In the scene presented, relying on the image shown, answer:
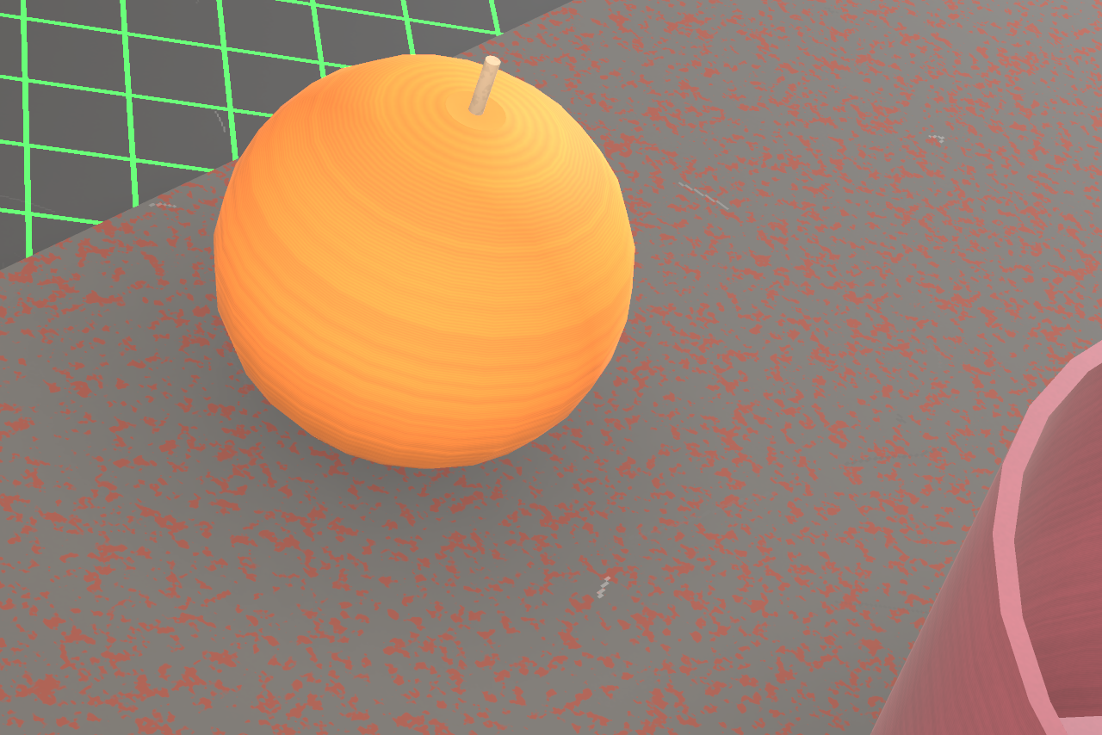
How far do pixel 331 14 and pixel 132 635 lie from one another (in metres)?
0.184

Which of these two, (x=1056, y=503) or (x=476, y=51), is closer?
(x=1056, y=503)

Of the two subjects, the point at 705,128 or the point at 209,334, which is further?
the point at 705,128

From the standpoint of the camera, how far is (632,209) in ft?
1.948

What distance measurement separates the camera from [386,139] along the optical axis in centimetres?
48.2

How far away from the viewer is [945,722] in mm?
401

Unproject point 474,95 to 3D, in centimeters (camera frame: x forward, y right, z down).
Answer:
(48.7, -1.2, -4.3)

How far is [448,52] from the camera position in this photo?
0.618 meters

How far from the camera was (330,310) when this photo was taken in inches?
18.85

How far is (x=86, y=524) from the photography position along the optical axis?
0.488 metres

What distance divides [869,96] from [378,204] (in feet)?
0.651

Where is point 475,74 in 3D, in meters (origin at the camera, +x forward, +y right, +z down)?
(0.500, -0.012, -0.048)

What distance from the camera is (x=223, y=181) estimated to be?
0.564m

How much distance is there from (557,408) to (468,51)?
141 mm

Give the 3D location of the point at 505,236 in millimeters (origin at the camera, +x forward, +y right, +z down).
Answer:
(478, -7, -21)

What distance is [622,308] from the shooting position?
1.646ft

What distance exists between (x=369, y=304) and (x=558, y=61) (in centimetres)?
16.0

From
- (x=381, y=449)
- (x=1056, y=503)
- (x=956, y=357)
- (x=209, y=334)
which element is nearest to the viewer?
(x=1056, y=503)

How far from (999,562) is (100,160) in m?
0.226

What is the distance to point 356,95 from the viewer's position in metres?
0.491

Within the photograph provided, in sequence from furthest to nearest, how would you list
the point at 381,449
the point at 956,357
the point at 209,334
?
the point at 956,357 → the point at 209,334 → the point at 381,449

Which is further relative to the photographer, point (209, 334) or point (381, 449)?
point (209, 334)

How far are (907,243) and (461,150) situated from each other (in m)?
0.156
